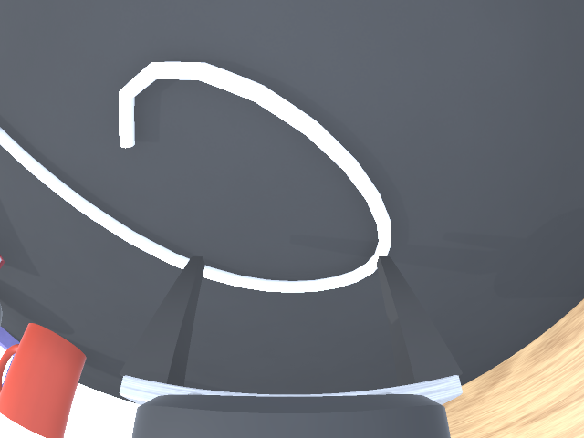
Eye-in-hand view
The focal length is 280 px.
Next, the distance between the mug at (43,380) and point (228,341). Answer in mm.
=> Somewhere around 214 millimetres.
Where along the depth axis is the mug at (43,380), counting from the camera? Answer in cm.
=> Close to 16.1 centimetres.
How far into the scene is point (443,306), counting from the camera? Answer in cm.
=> 15.6 centimetres.
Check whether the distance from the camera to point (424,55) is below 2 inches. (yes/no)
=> No.
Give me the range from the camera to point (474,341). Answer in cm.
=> Depth: 20.7 centimetres.
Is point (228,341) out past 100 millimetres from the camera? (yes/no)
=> Yes.
